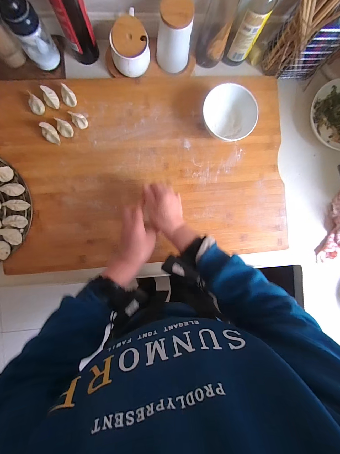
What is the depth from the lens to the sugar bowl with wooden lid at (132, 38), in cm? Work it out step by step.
Edge pixels: (130, 8), (139, 77)
True span parallel to the image plane ≈ 15.5 cm
Span in the image = √((139 − 130)² + (77 − 8)²) = 70 px
Focal length ≈ 200 px
Depth = focal length × true span ÷ span in the image = 200 × 15.5 ÷ 70 = 44.3 cm
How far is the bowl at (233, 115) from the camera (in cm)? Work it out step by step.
Edge pixels: (230, 83), (230, 142)
True span parallel to the image plane ≈ 13.4 cm
Span in the image = 142 − 83 = 59 px
Depth = focal length × true span ÷ span in the image = 200 × 13.4 ÷ 59 = 45.4 cm
